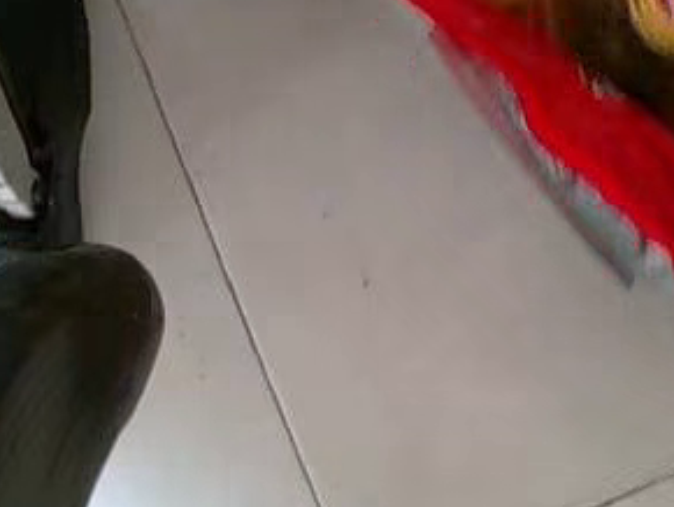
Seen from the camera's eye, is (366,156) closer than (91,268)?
No

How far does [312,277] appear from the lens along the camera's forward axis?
60.7 cm

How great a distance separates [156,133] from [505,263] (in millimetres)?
238

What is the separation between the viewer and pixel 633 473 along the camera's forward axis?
2.034 feet

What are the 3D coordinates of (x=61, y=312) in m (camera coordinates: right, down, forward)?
(-0.023, 0.005, 0.082)

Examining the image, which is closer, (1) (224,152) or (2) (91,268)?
(2) (91,268)

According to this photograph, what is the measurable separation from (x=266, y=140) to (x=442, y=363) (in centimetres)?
18.3

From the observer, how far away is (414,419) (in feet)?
2.016

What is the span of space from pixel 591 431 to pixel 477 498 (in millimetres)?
86

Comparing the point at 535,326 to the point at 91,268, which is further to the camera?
the point at 535,326

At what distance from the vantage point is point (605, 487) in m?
0.620

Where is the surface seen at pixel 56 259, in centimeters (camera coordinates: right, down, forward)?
(-2.6, 0.0, 9.0)

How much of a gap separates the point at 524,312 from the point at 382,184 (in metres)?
0.123

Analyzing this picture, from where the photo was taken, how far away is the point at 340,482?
0.617 meters

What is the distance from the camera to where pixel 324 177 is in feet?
1.971

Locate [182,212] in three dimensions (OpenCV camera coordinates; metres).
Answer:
(-0.098, -0.027, 0.604)

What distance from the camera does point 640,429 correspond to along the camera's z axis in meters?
0.617

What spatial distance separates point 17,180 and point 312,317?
0.216 metres

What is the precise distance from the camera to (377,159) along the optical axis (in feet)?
1.963

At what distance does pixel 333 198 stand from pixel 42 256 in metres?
0.513

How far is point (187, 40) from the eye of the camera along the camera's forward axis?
59.5 cm
